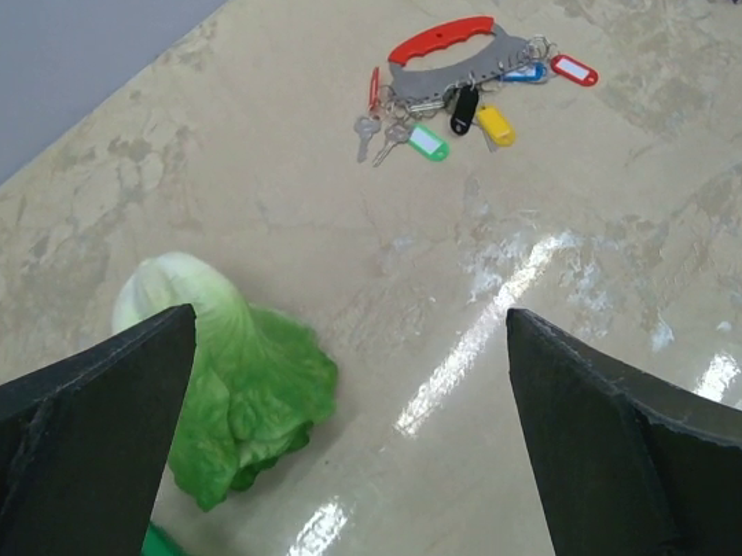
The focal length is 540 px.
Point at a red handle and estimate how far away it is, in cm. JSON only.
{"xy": [459, 30], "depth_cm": 55.5}
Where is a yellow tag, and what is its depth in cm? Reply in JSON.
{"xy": [489, 120], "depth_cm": 50.1}
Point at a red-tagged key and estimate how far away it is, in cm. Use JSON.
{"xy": [564, 65], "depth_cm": 52.2}
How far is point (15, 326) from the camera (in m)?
0.46
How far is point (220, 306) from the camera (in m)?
0.37
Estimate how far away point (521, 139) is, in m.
0.49
